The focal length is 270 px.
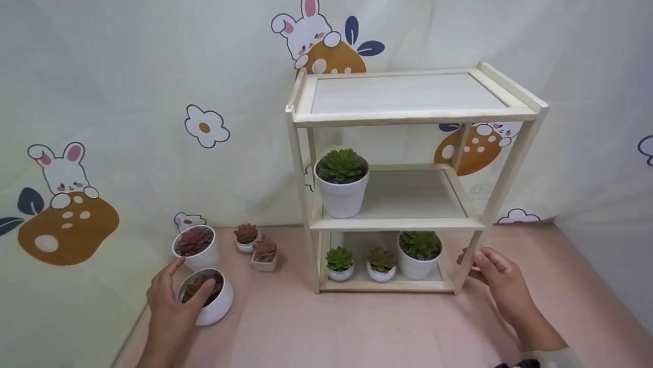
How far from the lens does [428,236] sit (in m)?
0.524

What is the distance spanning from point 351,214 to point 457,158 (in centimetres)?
26.3

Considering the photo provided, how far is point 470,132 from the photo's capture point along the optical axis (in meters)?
0.523

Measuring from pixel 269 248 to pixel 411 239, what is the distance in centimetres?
31.0

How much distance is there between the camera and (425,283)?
1.836ft

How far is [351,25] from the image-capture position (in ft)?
1.351

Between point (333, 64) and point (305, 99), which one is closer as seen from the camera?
point (305, 99)

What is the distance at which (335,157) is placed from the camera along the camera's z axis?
1.341ft

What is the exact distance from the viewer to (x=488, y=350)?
0.489 m

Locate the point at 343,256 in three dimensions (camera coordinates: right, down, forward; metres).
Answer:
(0.027, 0.154, 0.554)

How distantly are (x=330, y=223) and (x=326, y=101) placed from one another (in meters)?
0.203

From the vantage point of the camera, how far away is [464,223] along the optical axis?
44.7cm

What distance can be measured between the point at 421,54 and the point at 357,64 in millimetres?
104

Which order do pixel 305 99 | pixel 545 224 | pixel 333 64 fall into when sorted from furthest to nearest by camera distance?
1. pixel 545 224
2. pixel 333 64
3. pixel 305 99

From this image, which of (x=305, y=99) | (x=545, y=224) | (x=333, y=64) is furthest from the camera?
(x=545, y=224)

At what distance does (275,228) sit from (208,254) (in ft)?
0.585

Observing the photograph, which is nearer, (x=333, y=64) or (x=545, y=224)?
(x=333, y=64)

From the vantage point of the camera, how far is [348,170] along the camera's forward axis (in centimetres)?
40.9

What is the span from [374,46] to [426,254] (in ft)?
1.281

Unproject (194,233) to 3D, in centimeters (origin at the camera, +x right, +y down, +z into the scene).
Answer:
(-30.8, 11.4, 60.2)

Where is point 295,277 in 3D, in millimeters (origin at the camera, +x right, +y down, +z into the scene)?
(-84, 224, 626)

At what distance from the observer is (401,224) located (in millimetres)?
455
